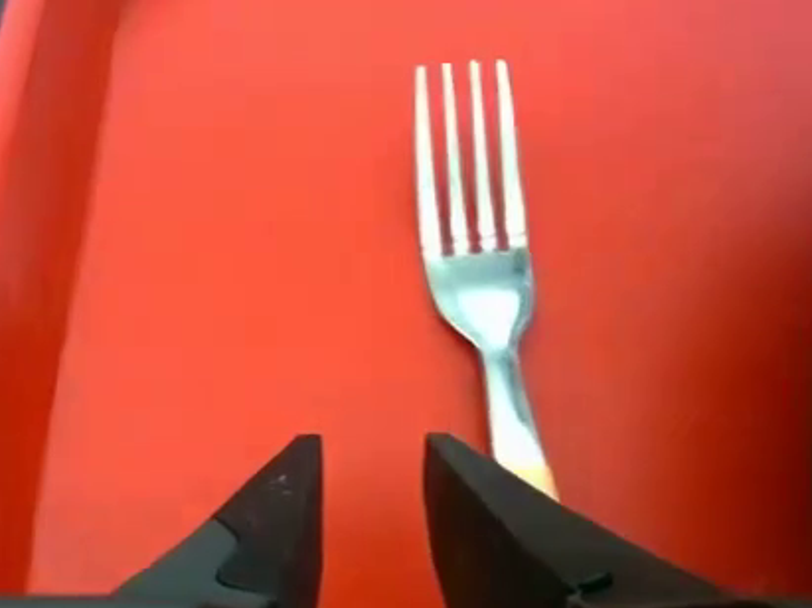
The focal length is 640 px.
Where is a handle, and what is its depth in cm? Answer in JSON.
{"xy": [512, 431], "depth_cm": 13.3}
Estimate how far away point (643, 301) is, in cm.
14.7
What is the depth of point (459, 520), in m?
0.084
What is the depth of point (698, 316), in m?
0.145
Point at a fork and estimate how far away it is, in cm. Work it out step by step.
Location: (477, 279)
Edges: (431, 288), (531, 277)
Apparent size = √((531 - 431)² + (288 - 277)²) = 101 px
True size ≈ 2.3 cm
Depth = focal length · true size / apparent size = 640 · 2.3 / 101 = 14.6 cm
